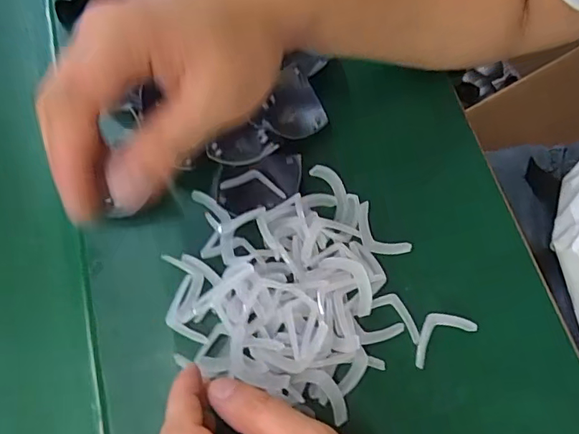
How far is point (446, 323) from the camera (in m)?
0.33
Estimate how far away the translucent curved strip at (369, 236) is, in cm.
35.6
